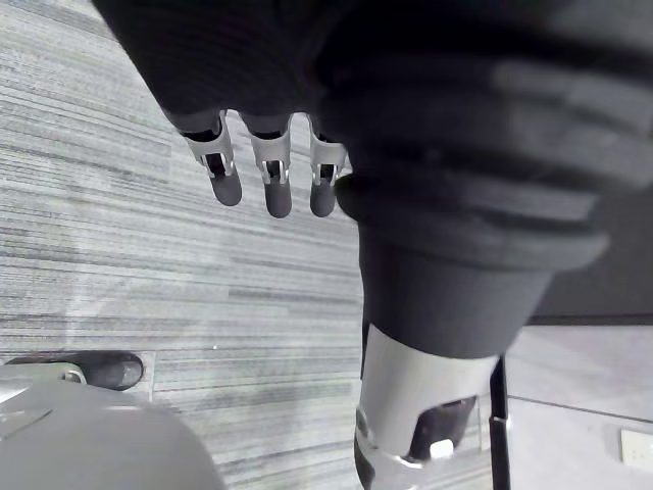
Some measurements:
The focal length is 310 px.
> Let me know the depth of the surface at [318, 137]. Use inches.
5.4 inches
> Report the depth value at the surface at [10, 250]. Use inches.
18.1 inches
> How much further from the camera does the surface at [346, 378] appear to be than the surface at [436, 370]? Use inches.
26.2 inches
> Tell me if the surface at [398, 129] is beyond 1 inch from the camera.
Yes
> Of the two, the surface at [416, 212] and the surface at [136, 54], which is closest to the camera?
The surface at [416, 212]
